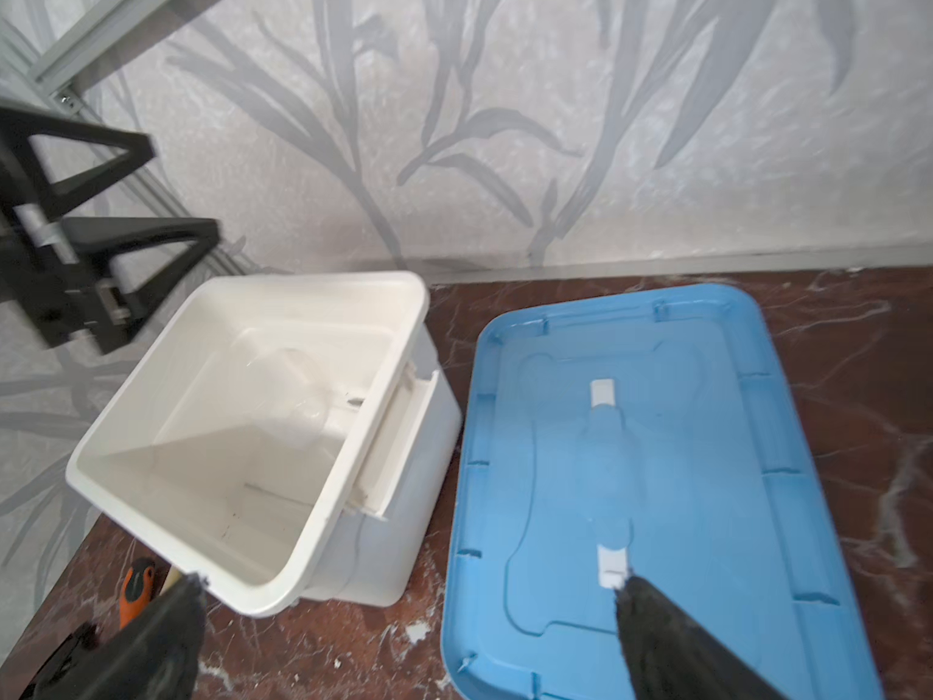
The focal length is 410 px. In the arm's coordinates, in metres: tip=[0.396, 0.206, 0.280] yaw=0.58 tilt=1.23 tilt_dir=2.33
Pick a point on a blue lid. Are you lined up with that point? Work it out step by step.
Blue lid: pixel (678, 474)
Spot straight below the gripper: (575, 690)
Offset right in the picture ≈ 0.109 m
Offset up in the picture ≈ 0.120 m
Picture right, in the arm's axes = (cos(yaw), sin(yaw)) = (cos(0.58), sin(0.58)) = (0.836, 0.548)
Picture up, in the arm's axes = (-sin(yaw), cos(yaw)) = (-0.548, 0.836)
Move = offset right × picture right + offset up × picture up = 0.109 × (0.836, 0.548) + 0.120 × (-0.548, 0.836) = (0.025, 0.160) m
Target = tip + move = (0.396, 0.206) + (0.025, 0.160) = (0.421, 0.366) m
Distance to move = √(0.025² + 0.160²) = 0.162 m
Lined up (within 0.02 m)? 0.162 ≥ 0.02, so no
